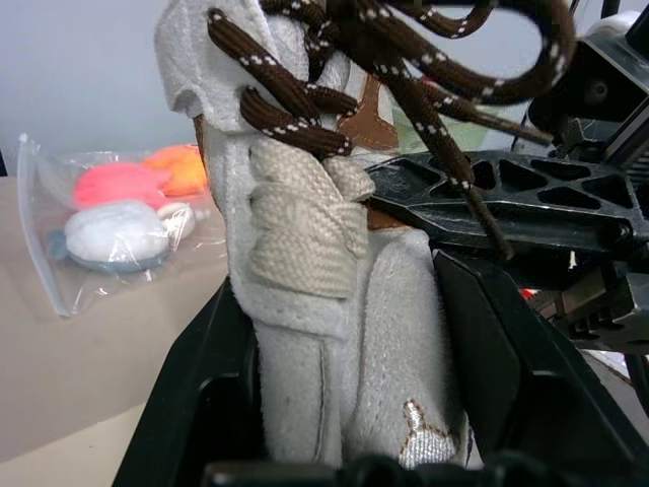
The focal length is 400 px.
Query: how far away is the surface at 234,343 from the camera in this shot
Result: Its depth is about 2.4 inches.
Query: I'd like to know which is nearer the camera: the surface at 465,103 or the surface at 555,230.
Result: The surface at 465,103 is nearer the lens.
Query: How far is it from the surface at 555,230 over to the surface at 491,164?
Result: About 0.9 inches apart.
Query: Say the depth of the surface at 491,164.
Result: That's 4.1 inches.
